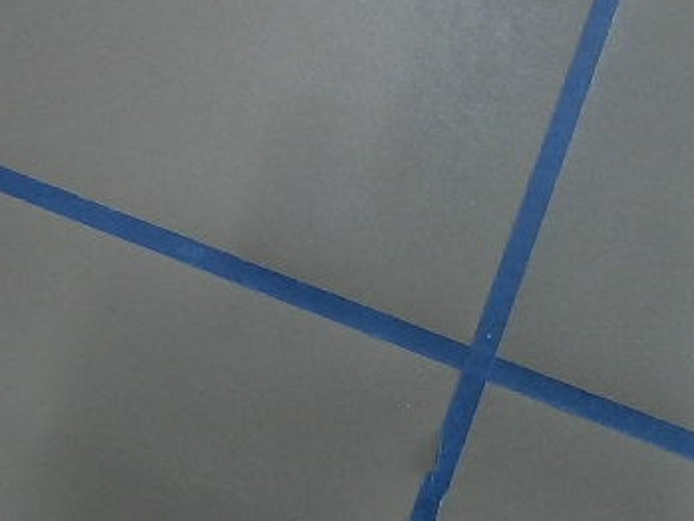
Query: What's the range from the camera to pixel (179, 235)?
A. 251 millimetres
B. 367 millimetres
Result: B.
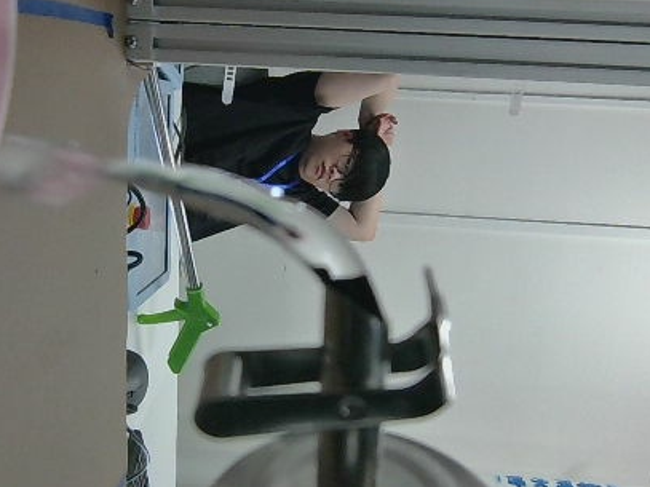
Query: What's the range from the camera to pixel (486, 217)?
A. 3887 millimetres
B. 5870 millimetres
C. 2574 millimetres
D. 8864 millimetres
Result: C.
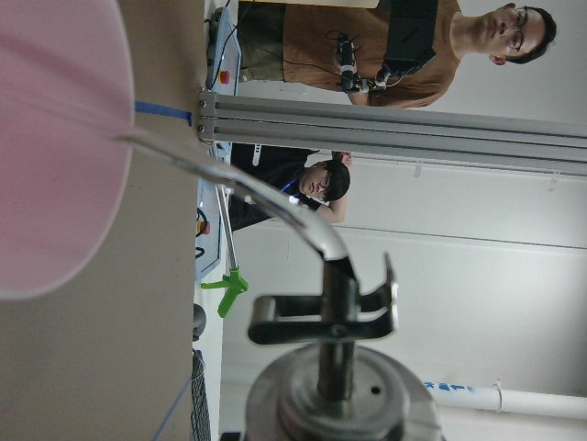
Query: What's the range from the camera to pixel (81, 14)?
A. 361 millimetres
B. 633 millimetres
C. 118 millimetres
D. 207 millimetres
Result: C.
